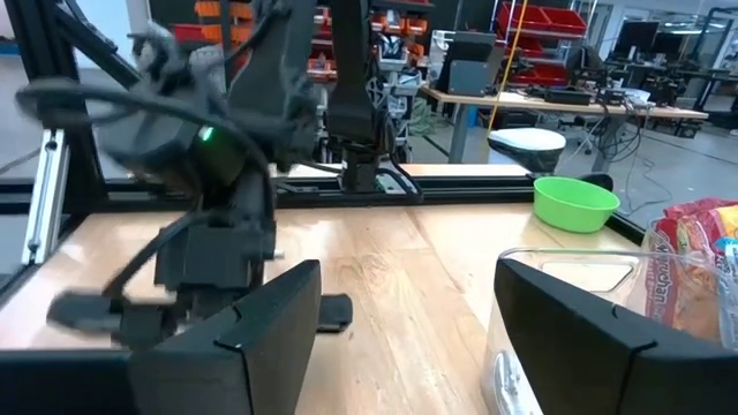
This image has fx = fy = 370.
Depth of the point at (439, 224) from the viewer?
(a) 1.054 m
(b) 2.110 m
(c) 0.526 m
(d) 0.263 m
c
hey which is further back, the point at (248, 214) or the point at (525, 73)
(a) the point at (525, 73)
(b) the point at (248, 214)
a
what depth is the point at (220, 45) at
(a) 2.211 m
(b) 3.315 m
a
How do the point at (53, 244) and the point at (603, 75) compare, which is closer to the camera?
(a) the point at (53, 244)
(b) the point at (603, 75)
a
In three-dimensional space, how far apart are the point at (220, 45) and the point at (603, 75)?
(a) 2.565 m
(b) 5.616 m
a
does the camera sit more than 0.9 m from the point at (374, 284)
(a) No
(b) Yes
a
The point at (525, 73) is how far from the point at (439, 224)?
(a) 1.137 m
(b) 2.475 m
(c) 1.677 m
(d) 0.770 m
b
